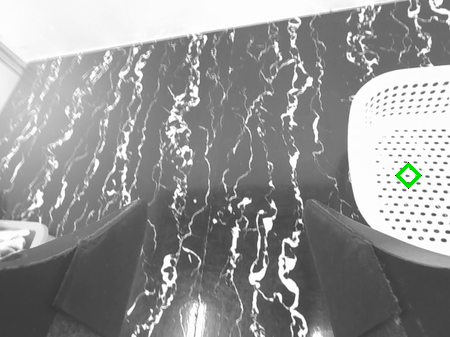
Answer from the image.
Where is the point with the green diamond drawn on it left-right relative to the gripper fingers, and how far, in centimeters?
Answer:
25.1 centimetres right
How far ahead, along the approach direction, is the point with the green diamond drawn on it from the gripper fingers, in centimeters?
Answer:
around 15.6 centimetres
